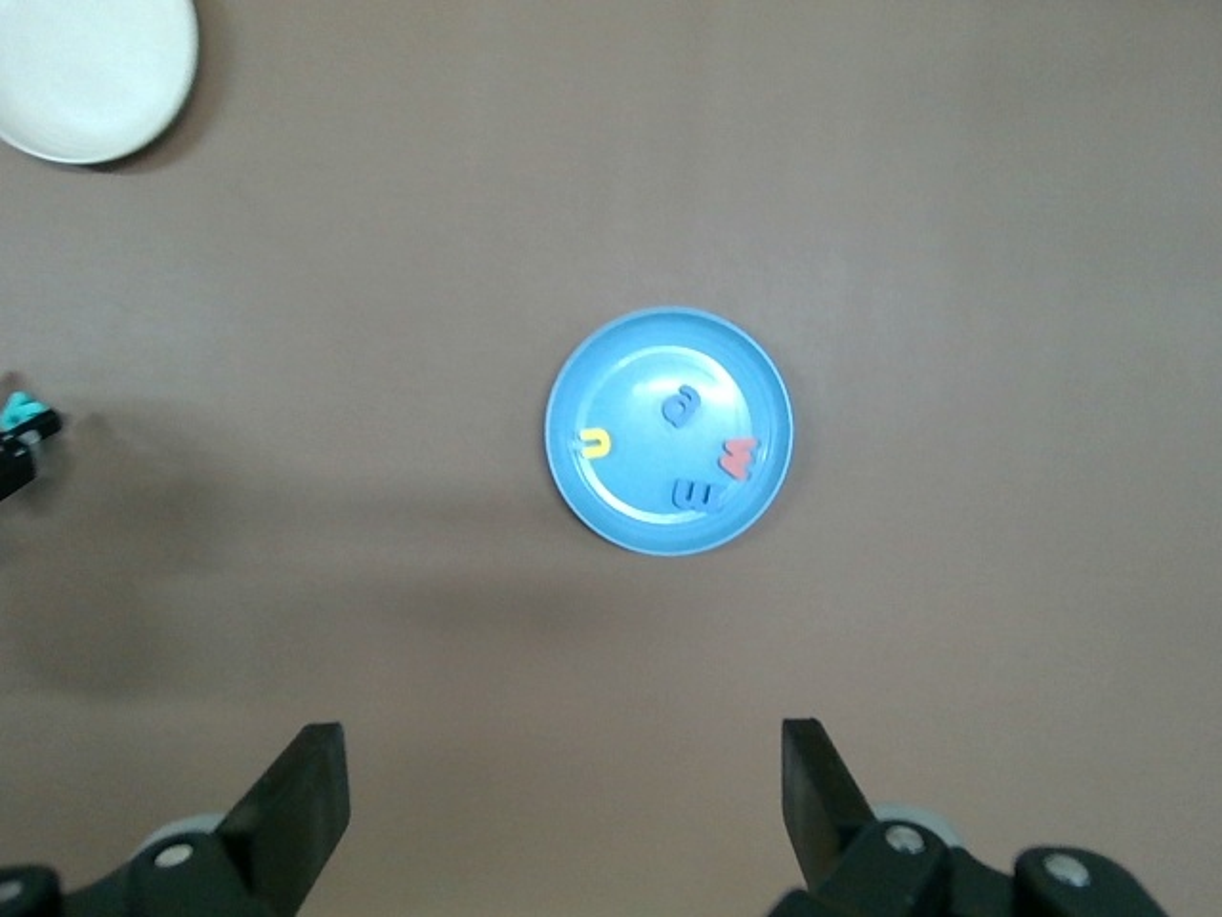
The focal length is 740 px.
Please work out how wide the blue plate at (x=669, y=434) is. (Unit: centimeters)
about 19.5 centimeters
